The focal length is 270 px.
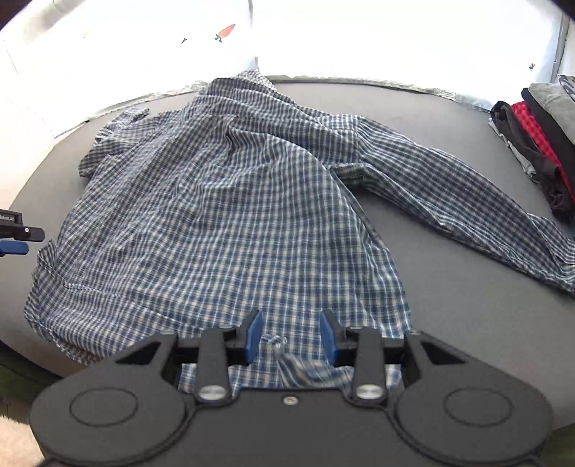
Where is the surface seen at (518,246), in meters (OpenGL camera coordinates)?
(0.318, 0.004, -0.284)

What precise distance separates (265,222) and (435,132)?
40.0 centimetres

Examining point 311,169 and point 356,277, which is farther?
point 311,169

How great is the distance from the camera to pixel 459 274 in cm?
27.7

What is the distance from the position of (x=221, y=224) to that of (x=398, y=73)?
23.95 inches

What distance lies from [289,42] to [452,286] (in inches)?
25.11

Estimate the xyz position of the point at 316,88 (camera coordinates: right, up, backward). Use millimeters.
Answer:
(54, 396, -570)

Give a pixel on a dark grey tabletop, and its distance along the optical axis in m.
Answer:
(449,288), 0.268 m

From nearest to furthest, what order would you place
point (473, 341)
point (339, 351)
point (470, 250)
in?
point (339, 351), point (473, 341), point (470, 250)

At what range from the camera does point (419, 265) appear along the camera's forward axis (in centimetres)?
28.8

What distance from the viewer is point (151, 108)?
0.609 metres

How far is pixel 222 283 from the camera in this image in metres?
0.276

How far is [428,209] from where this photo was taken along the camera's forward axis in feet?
1.017

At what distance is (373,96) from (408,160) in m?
0.302

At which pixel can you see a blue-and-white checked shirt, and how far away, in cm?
(223, 200), 33.6 cm

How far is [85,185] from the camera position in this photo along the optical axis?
0.431 metres

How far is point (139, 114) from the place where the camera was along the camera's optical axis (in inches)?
22.71

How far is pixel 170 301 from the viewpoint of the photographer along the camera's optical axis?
10.03 inches
